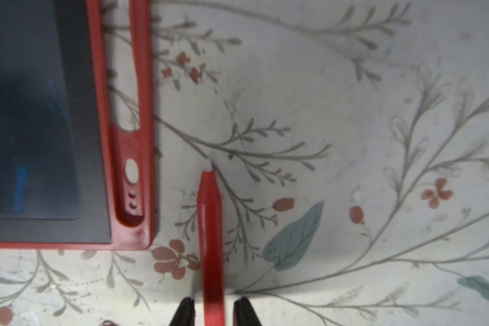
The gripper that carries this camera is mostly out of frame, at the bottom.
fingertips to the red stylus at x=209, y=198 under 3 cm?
No
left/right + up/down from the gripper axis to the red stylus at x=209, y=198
0.4 cm to the left, 4.7 cm up
